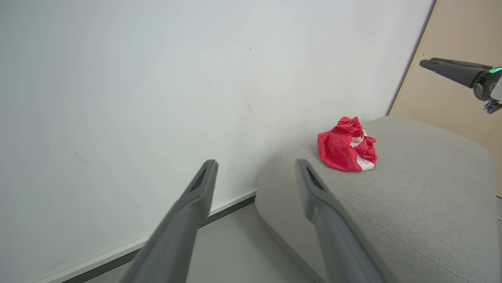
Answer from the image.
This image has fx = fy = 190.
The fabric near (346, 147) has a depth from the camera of 493 mm.
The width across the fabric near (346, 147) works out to 148 mm.
